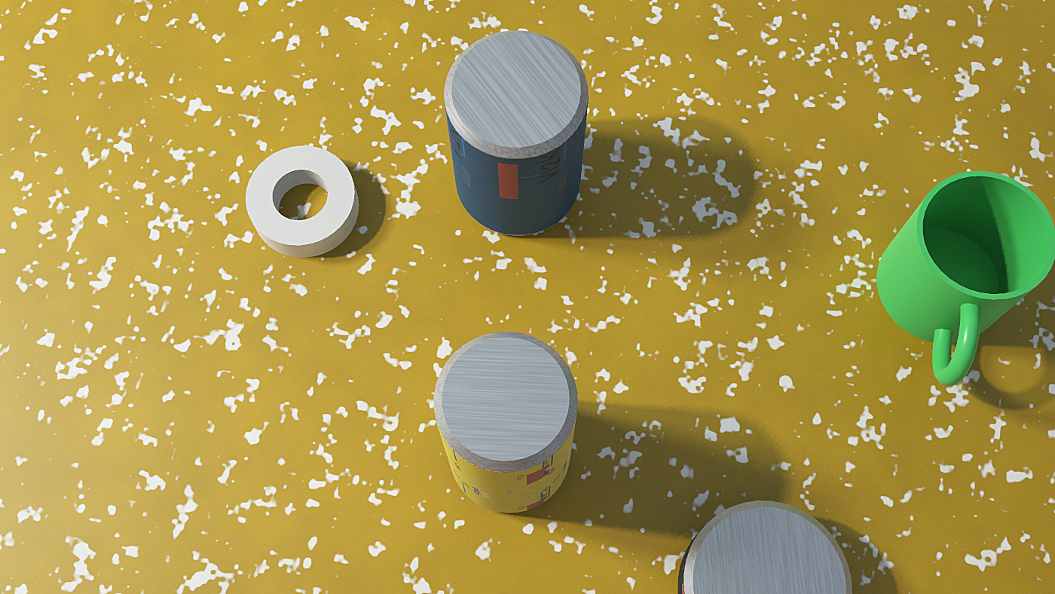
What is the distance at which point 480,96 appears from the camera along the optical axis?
608mm

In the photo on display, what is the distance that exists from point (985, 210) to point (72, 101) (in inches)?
21.29

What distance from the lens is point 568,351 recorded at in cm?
67.8

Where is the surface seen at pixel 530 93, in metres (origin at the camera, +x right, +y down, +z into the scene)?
(0.002, -0.104, 0.608)

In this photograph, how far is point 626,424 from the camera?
66.4cm

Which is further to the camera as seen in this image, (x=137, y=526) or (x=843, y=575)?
(x=137, y=526)

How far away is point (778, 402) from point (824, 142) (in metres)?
0.165

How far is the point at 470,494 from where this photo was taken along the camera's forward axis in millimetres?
630

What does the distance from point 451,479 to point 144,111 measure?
0.297 metres

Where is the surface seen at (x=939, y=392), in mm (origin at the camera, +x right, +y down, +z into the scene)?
(230, 53, 669)

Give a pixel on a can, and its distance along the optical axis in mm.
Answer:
(517, 130), 601 mm

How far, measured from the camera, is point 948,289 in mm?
614

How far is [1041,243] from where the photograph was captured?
63.0 centimetres

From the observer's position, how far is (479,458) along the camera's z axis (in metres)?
0.535

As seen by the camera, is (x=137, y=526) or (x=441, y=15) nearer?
(x=137, y=526)

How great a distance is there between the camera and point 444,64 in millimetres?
739

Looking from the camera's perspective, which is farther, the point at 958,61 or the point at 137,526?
the point at 958,61

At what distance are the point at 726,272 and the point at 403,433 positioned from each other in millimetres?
207
